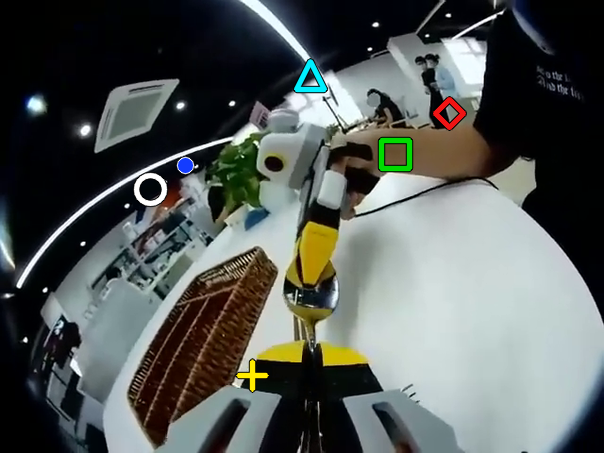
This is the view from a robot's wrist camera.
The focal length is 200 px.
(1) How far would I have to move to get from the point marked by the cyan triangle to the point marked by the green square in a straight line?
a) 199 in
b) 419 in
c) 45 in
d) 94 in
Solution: a
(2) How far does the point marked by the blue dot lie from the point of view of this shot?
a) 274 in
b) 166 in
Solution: b
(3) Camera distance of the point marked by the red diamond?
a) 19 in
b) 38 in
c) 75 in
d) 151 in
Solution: c
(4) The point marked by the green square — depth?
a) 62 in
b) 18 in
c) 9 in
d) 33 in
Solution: c
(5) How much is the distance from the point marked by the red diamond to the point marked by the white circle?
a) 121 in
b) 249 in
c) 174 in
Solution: b
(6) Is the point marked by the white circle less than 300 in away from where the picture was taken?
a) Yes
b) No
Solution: a
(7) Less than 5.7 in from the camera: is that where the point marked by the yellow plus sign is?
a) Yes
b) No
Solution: a
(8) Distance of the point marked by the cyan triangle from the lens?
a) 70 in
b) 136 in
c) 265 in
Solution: b
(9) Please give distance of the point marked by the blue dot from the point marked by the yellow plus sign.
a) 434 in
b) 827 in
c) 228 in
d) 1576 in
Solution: c
